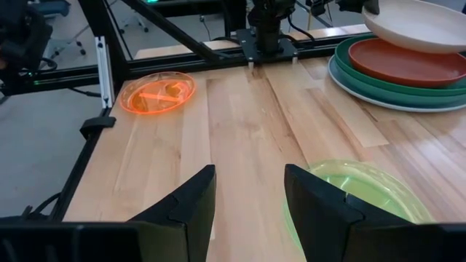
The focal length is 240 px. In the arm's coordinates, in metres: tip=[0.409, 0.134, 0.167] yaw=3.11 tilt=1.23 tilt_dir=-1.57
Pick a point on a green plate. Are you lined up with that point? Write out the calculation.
Green plate: pixel (364, 191)
Going straight down, the gripper lands: below the picture
Offset right in the picture ≈ 0.140 m
Offset up in the picture ≈ 0.106 m
Picture right, in the arm's axes = (cos(yaw), sin(yaw)) = (cos(3.11), sin(3.11)) = (-1.000, 0.032)
Picture up, in the arm's axes = (-sin(yaw), cos(yaw)) = (-0.032, -1.000)
Move = offset right · picture right + offset up · picture up = 0.140 · (-1.000, 0.032) + 0.106 · (-0.032, -1.000) = (-0.143, -0.102) m
New position = tip + move = (0.409, 0.134) + (-0.143, -0.102) = (0.266, 0.032) m
Distance to move = √((-0.143)² + (-0.102)²) = 0.176 m
Lined up (within 0.02 m)? 0.176 ≥ 0.02, so no
